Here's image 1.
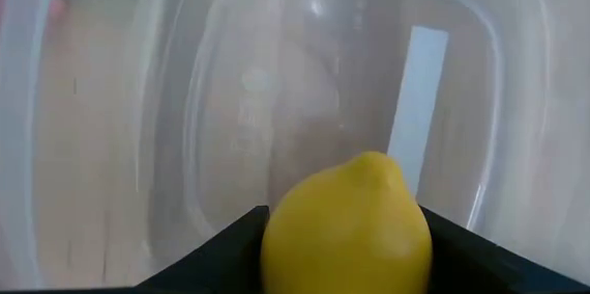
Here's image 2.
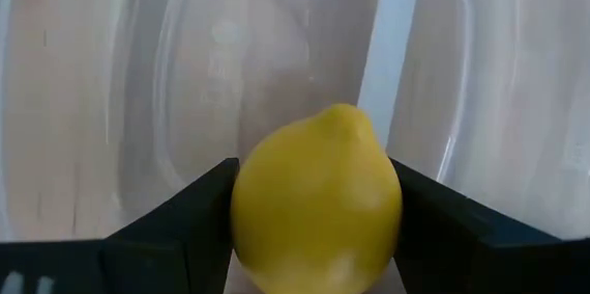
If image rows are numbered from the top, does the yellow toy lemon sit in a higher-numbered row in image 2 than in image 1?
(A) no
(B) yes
A
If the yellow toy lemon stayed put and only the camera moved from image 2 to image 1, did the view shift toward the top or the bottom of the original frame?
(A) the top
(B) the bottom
A
